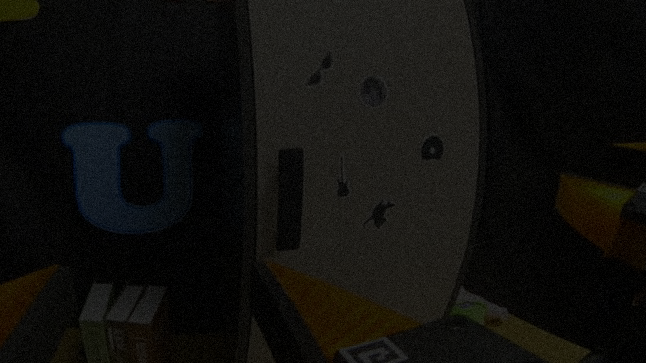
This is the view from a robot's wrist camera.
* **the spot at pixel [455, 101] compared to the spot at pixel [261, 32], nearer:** spot at pixel [261, 32]
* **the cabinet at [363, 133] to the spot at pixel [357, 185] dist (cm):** 7.9
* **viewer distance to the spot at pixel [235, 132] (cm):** 51.7
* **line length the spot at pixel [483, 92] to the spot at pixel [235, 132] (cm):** 39.3
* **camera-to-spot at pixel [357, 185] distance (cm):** 52.3
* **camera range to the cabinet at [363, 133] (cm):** 51.0
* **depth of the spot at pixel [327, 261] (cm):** 54.0
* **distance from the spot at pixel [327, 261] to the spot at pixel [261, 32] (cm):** 36.8
